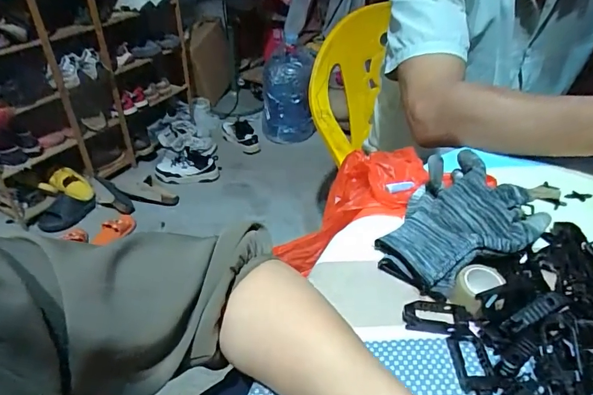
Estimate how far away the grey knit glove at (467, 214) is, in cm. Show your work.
Endpoints: (478, 156), (398, 278)
Physical span ≈ 13.2 cm
Span in the image = √((478 - 398)² + (278 - 156)²) = 146 px
Focal length ≈ 410 px
Distance from the camera = focal length × physical span / span in the image = 410 × 13.2 / 146 = 37.1 cm
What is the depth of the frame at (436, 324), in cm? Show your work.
Endpoints: (402, 313), (471, 320)
Physical span ≈ 5.4 cm
Span in the image = √((471 - 402)² + (320 - 313)²) = 69 px
Distance from the camera = focal length × physical span / span in the image = 410 × 5.4 / 69 = 32.1 cm
